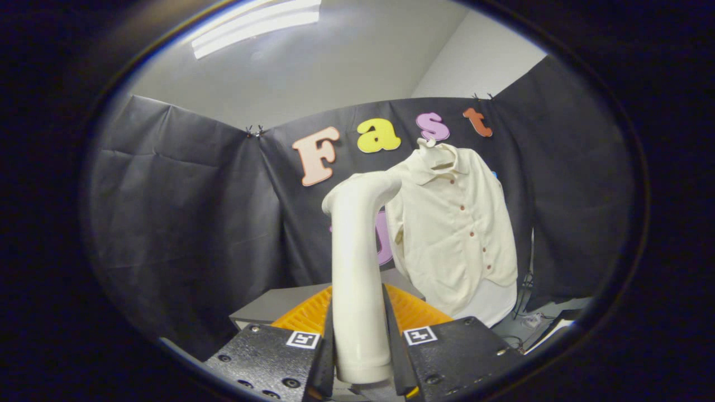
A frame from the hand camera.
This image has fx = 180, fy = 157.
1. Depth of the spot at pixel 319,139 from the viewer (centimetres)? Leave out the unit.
92.8
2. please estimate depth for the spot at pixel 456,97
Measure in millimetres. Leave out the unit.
996
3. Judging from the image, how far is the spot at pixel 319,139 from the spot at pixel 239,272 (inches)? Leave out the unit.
33.2
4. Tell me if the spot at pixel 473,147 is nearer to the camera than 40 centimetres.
no
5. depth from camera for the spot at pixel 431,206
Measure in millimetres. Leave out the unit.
520
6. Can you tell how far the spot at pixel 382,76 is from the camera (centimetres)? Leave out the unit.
189.6
